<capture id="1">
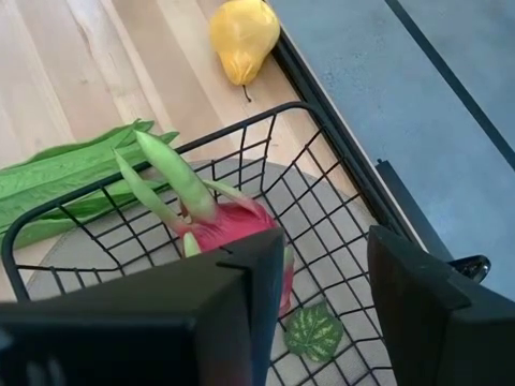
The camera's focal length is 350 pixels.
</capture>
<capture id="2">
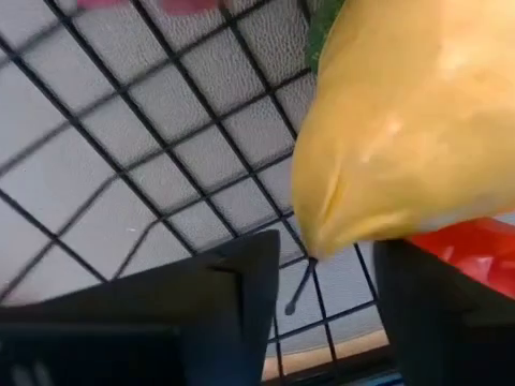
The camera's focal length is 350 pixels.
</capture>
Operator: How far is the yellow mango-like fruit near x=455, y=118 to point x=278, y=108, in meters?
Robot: 0.08 m
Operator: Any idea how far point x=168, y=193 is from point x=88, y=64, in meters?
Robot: 0.06 m
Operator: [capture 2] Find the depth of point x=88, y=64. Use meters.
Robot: 0.14 m
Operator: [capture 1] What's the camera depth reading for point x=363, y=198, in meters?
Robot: 0.38 m
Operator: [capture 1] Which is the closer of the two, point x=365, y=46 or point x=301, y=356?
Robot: Point x=301, y=356
